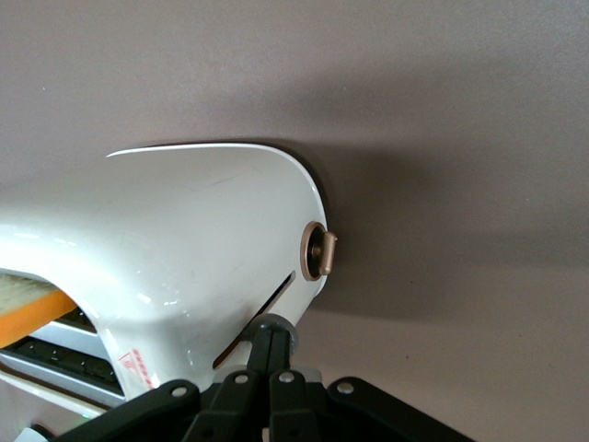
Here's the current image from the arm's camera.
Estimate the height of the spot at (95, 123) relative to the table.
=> 0.0 in
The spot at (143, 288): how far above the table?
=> 6.1 in
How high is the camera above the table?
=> 9.3 in
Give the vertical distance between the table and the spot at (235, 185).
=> 3.1 in
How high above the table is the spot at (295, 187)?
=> 1.5 in
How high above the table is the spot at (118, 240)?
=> 5.9 in
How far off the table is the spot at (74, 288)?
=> 6.4 in
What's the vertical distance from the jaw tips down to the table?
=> 5.2 in
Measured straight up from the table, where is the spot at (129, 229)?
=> 5.6 in
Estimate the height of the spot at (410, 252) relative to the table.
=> 0.0 in
